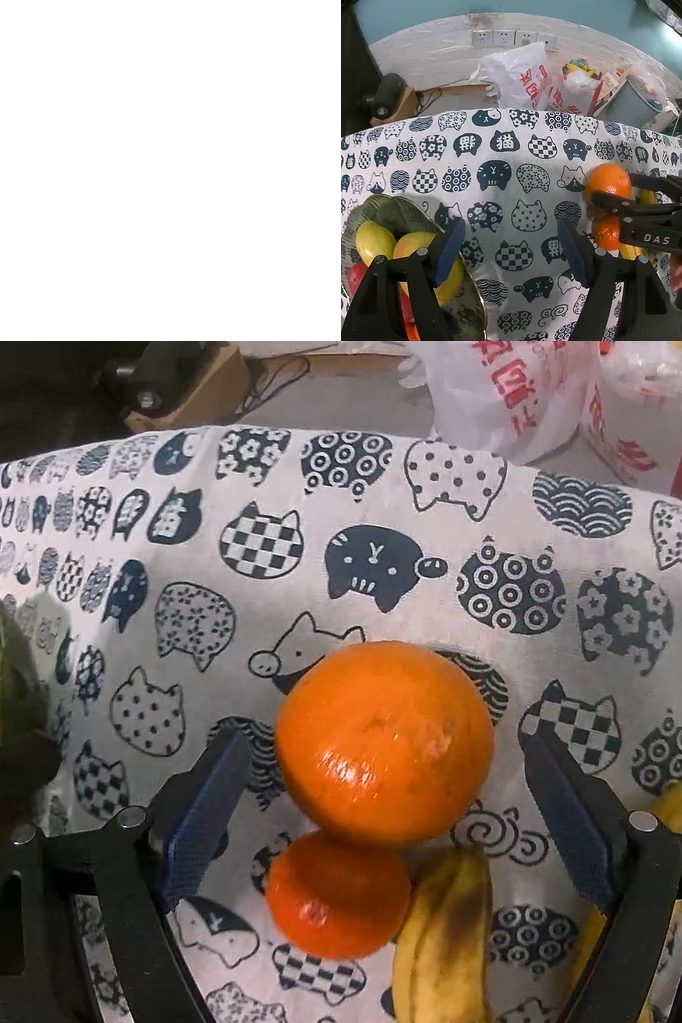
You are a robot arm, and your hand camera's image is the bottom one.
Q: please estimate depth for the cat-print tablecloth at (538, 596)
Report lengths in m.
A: Estimated at 0.147 meters.
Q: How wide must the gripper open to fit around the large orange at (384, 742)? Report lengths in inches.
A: Close to 2.4 inches.
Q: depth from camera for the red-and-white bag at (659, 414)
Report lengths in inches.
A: It's roughly 12.8 inches from the lens.
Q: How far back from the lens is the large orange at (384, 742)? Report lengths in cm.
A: 10.0 centimeters or so.
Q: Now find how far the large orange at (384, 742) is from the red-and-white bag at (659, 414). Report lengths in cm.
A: Best guess: 44.6 centimeters.
